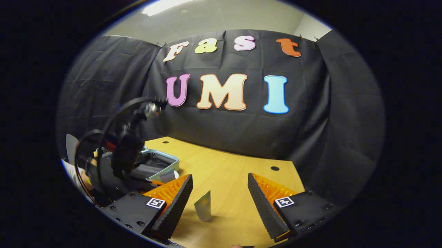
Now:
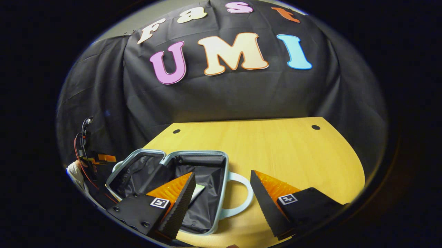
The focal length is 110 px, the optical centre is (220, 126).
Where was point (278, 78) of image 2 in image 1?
[251, 120]
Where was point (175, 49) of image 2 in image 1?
[183, 79]
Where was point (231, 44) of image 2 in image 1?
[222, 85]
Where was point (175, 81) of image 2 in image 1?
[176, 105]
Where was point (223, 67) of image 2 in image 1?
[210, 104]
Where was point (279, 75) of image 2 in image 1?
[252, 117]
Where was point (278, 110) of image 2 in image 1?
[247, 147]
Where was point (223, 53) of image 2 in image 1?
[214, 91]
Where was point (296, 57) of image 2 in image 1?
[274, 101]
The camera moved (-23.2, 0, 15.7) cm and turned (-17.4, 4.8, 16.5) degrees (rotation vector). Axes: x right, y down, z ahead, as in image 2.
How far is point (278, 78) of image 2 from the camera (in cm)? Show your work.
In image 1: (251, 120)
Lens distortion: too large to triangulate
Depth ≈ 52.2 cm
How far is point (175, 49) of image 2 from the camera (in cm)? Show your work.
In image 1: (183, 79)
Lens distortion: too large to triangulate
Depth ≈ 47.3 cm
